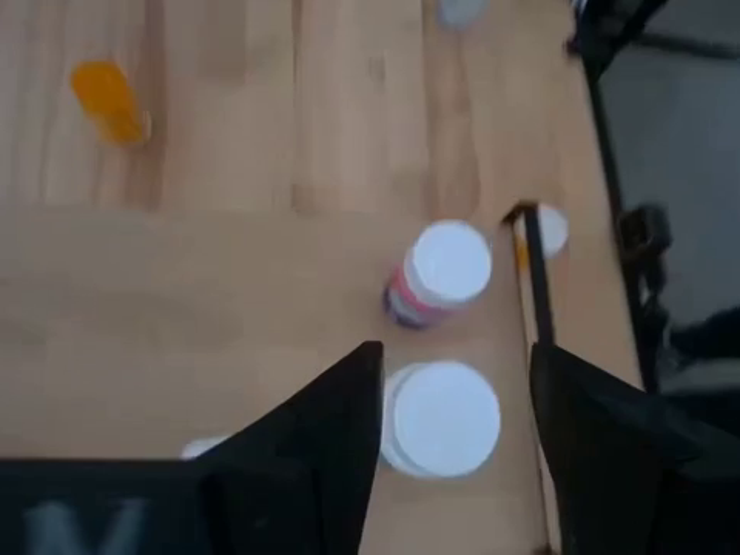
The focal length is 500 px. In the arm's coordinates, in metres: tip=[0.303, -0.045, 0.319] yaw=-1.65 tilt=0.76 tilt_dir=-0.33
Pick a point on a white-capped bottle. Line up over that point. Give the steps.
White-capped bottle: at (444, 417)
Spot straight below the gripper: (391, 417)
Error right in the image ≈ 0.022 m
Error up in the image ≈ 0.001 m
Image right, in the arm's axes = (cos(yaw), sin(yaw)) = (cos(-1.65), sin(-1.65)) = (-0.079, -0.997)
Image up, in the arm's axes = (-sin(yaw), cos(yaw)) = (0.997, -0.079)
Move = error right * image right + error up * image up = 0.022 * (-0.079, -0.997) + 0.001 * (0.997, -0.079) = (-0.001, -0.022) m
New position = tip + move = (0.303, -0.045) + (-0.001, -0.022) = (0.302, -0.067) m
Distance to move = sqrt((-0.001)^2 + (-0.022)^2) = 0.022 m
Lined up before moving (within 0.02 m)? 0.022 >= 0.02, so no
